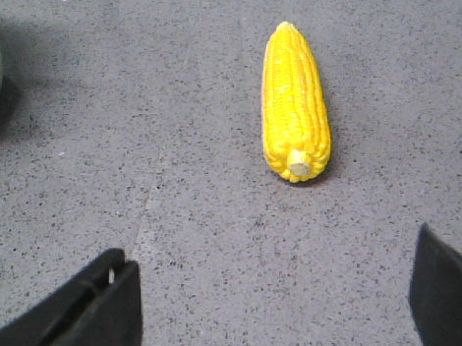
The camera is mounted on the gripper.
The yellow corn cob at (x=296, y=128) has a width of 5 cm.
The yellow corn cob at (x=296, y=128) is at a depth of 34 cm.
